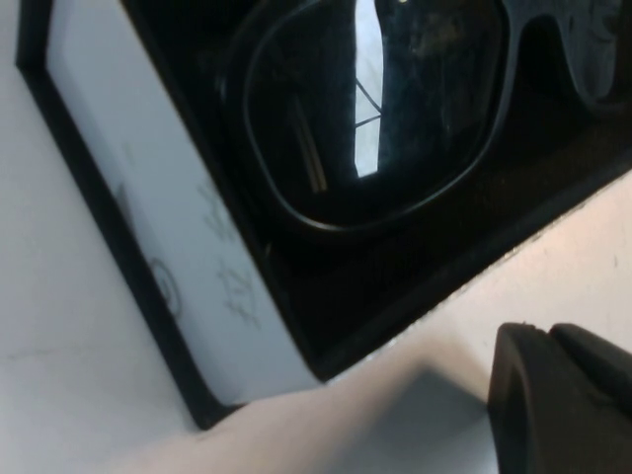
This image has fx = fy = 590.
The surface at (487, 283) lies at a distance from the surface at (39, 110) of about 4 in.
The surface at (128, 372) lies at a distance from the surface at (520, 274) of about 3 in.
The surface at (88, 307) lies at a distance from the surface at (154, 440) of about 1 in.
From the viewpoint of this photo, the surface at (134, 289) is 4 in away.
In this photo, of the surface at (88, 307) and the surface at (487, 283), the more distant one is the surface at (487, 283).
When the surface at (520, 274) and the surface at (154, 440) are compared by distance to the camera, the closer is the surface at (154, 440).
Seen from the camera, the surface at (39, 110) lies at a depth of 4 in.
